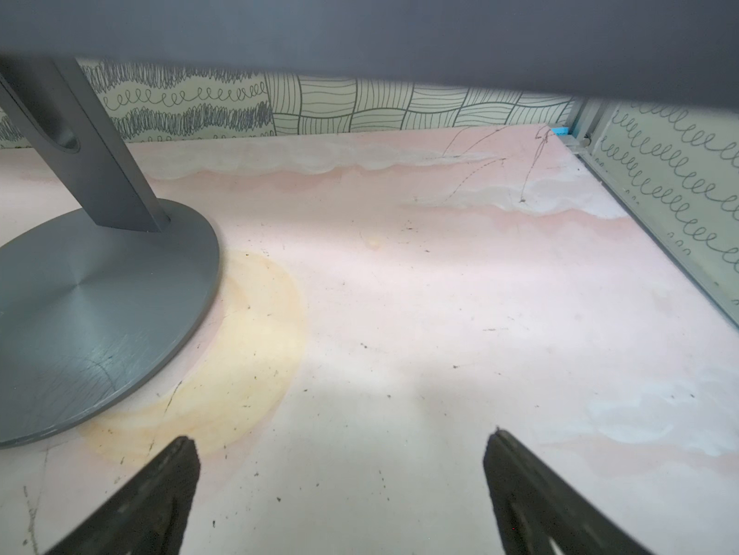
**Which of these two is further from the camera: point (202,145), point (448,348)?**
point (202,145)

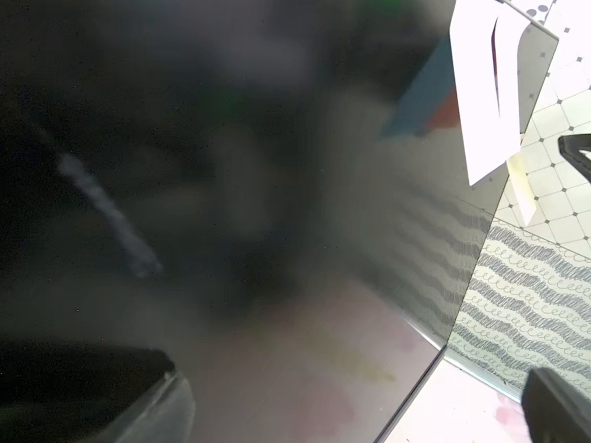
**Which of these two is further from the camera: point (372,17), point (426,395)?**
point (426,395)

